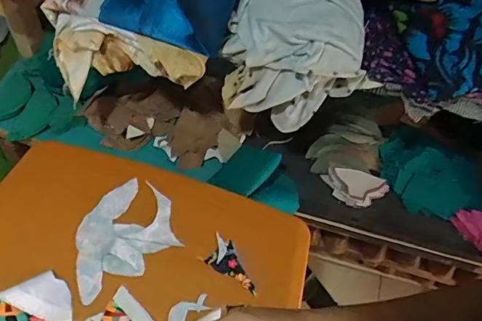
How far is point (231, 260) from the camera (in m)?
0.608
